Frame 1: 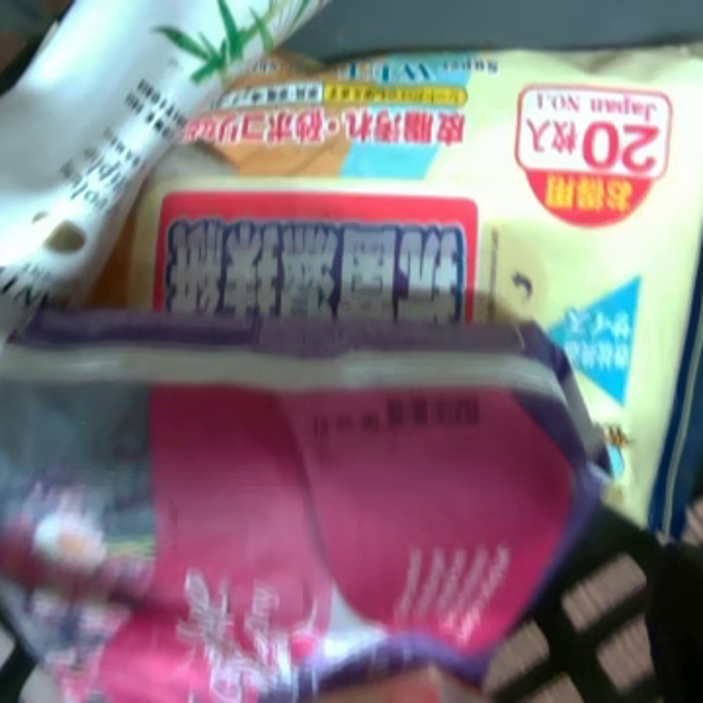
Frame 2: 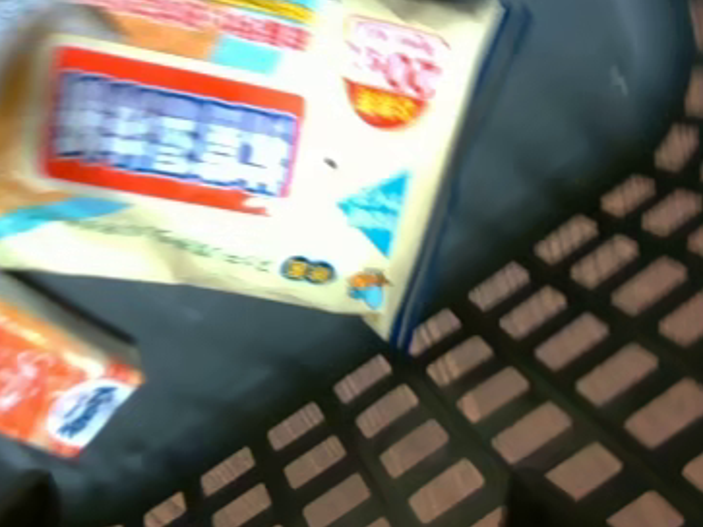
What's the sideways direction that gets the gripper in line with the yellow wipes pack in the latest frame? left
